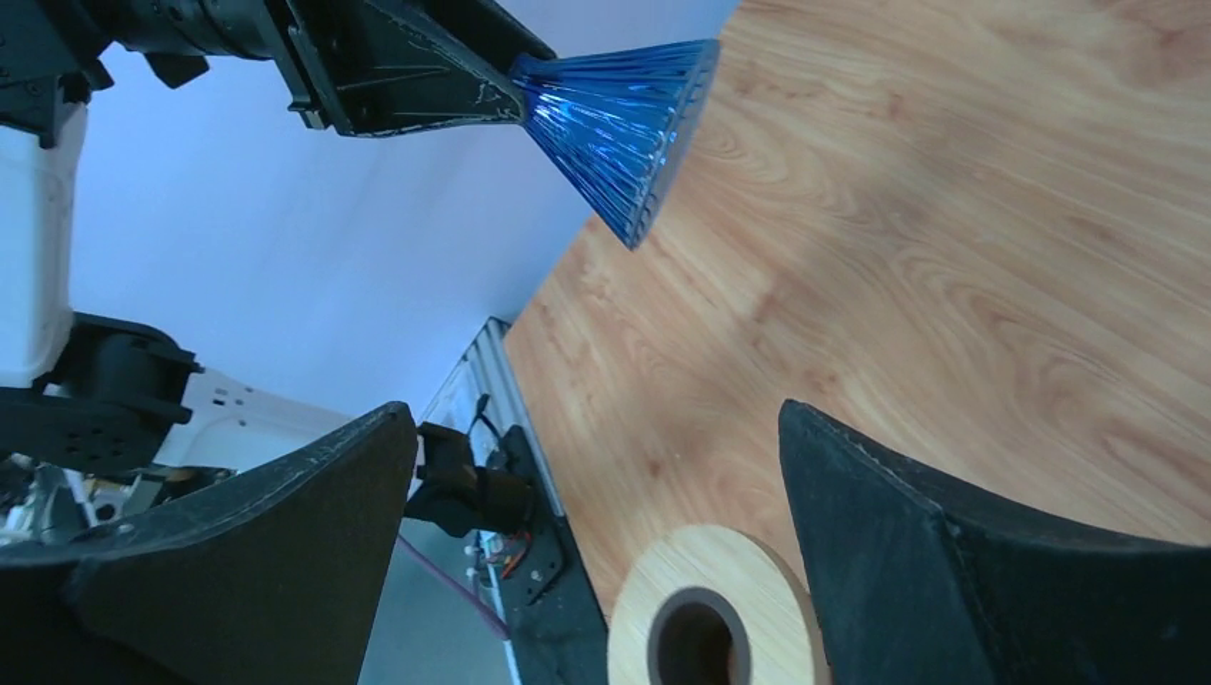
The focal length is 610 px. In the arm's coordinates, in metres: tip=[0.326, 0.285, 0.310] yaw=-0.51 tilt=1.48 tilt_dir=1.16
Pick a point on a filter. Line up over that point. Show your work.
Filter: pixel (616, 103)
Where the gripper would land: (991, 577)
Offset right in the picture ~ -0.004 m
Offset up in the picture ~ 0.138 m
Picture right, in the arm's axes = (cos(yaw), sin(yaw)) = (cos(-0.51), sin(-0.51)) = (0.873, -0.488)
Picture up, in the arm's axes = (-sin(yaw), cos(yaw)) = (0.488, 0.873)
Move = offset right * picture right + offset up * picture up = -0.004 * (0.873, -0.488) + 0.138 * (0.488, 0.873) = (0.064, 0.122) m
New position = tip + move = (0.326, 0.285) + (0.064, 0.122) = (0.390, 0.407) m
Length of the move = sqrt(0.064**2 + 0.122**2) = 0.138 m
Already lined up (within 0.02 m)? 0.138 >= 0.02, so no
